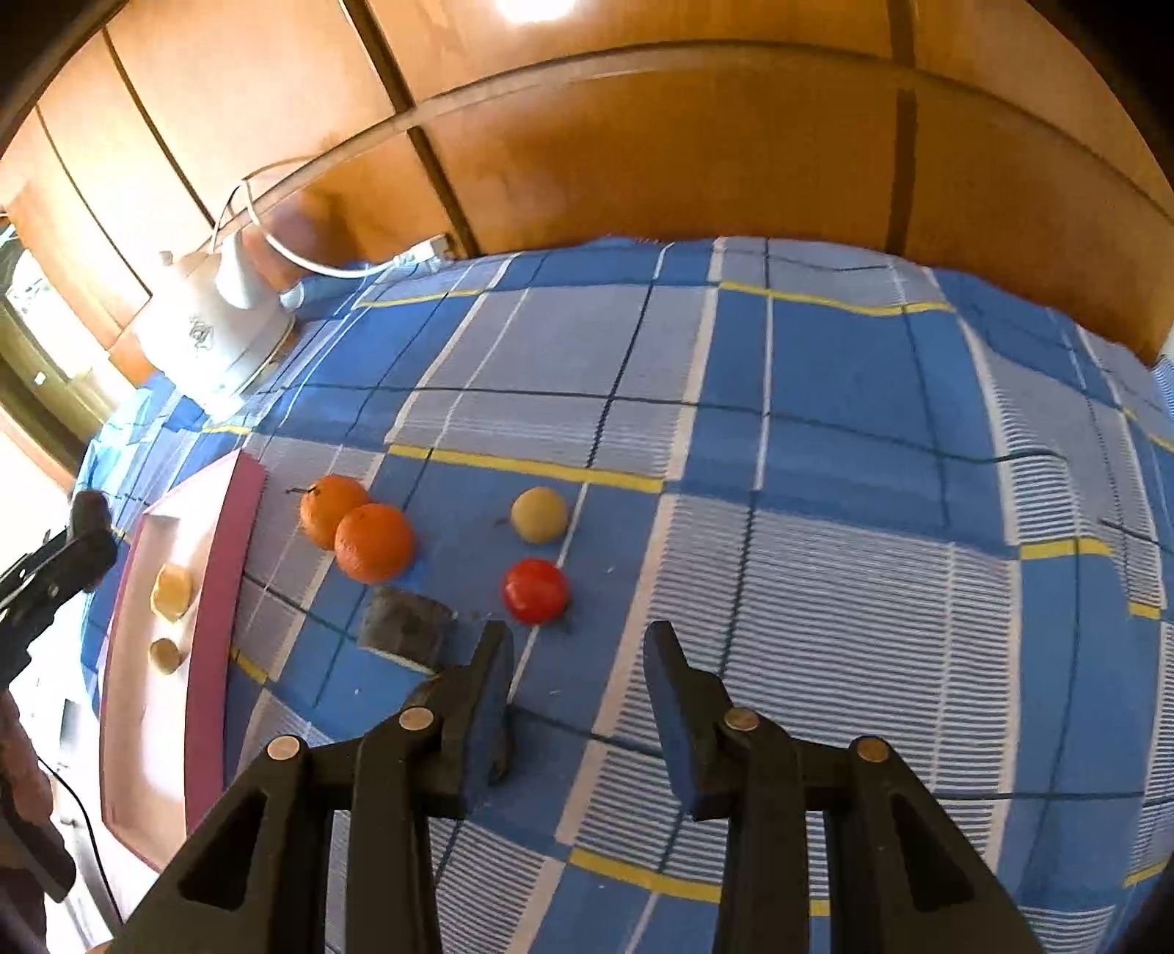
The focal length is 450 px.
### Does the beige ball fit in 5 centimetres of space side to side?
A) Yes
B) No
A)

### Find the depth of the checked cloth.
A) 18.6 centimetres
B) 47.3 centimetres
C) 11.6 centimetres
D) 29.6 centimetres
A)

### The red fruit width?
2.7 centimetres

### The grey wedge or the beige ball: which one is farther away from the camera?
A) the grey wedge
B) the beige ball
B)

